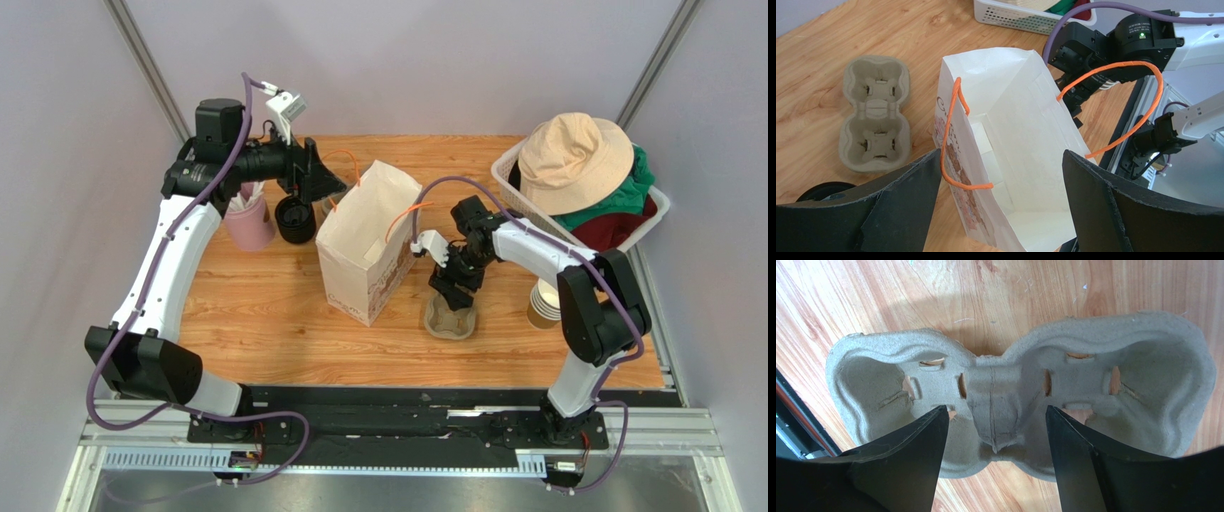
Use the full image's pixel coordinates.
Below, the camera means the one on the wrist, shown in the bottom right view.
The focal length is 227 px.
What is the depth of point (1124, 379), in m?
0.14
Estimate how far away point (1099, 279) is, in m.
0.13
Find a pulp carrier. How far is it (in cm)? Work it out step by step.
Location: (1144, 376)
Opposite edges: (841, 416), (1213, 387)
Apparent size = √((1213 − 841)² + (416 − 387)²) = 373 px
Actual size ≈ 21.0 cm
Distance from the camera = focal length × actual size / apparent size = 227 × 21.0 / 373 = 12.8 cm
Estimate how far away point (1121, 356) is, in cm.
13.8
